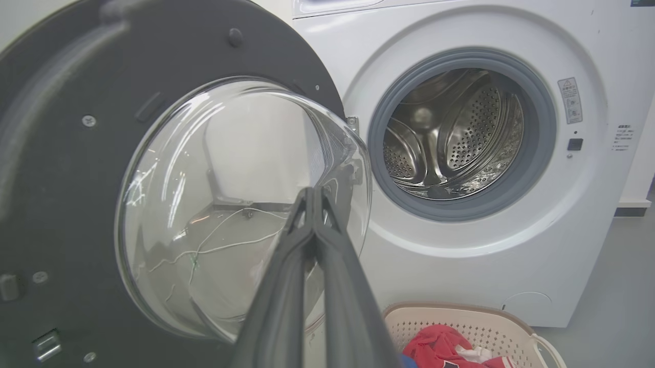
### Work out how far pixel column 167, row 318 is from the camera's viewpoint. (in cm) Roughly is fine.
22

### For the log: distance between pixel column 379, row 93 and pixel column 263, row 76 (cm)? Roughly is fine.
27

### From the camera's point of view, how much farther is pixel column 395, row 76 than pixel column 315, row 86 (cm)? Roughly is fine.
11

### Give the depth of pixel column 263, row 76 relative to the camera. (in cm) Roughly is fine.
28

